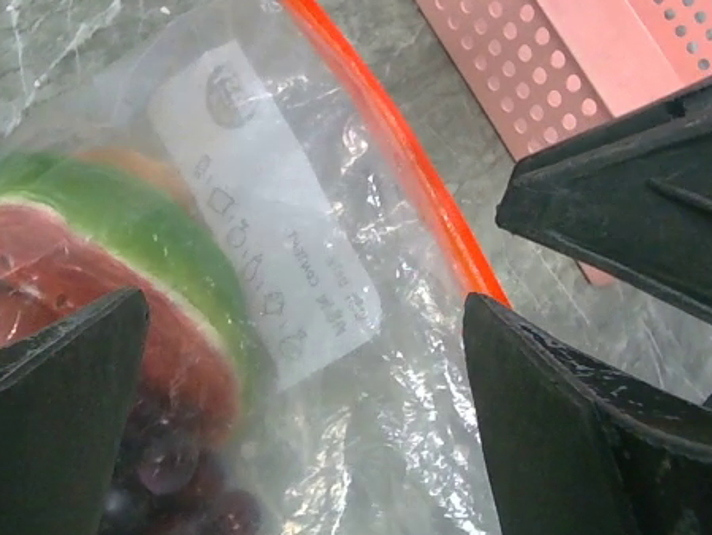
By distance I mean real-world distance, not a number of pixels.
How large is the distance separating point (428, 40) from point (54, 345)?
33.7 cm

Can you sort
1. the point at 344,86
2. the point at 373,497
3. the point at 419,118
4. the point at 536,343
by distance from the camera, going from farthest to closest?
the point at 419,118
the point at 373,497
the point at 344,86
the point at 536,343

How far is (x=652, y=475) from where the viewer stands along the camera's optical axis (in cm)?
7.0

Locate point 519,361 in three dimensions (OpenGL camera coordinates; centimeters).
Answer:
(2.9, -1.7, -11.4)

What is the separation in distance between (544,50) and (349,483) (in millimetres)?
237

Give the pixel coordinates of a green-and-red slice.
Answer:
(107, 237)

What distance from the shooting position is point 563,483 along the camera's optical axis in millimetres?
94

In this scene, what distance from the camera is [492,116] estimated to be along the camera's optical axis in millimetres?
377

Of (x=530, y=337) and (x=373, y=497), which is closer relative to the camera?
(x=530, y=337)

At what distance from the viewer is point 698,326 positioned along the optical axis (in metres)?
0.404

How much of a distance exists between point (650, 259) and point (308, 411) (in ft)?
0.583

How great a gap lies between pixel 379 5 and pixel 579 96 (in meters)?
0.138

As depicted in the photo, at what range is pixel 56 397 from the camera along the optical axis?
9.8cm

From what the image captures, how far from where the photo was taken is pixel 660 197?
0.145 m

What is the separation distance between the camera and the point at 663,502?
2.70 inches

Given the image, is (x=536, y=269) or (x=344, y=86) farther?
(x=536, y=269)

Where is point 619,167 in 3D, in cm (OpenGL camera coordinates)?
(6.1, 2.3, -14.6)

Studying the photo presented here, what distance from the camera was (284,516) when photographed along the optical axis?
0.270 meters
